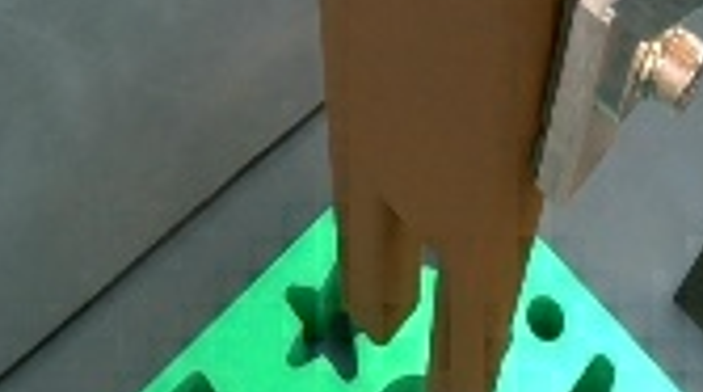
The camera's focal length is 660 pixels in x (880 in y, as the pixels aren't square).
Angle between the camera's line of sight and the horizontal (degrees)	56
